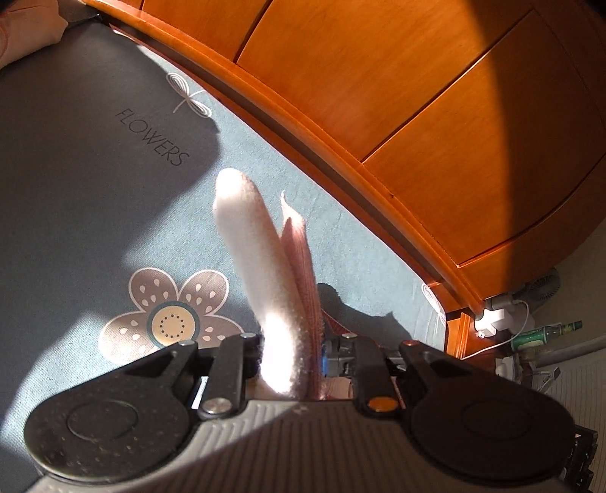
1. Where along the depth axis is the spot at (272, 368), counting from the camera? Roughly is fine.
10 cm.
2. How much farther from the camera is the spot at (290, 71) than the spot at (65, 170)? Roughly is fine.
9 cm.
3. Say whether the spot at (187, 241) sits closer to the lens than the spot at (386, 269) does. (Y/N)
Y.
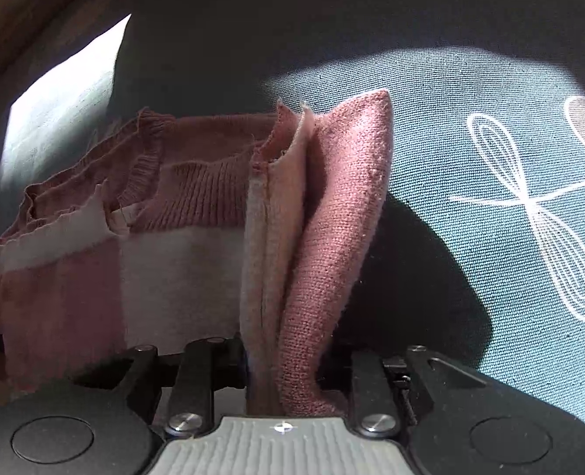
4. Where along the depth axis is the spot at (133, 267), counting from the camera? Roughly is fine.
17 cm.
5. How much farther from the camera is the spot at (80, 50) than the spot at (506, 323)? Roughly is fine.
20 cm.
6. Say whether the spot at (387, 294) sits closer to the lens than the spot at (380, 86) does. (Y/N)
Y.
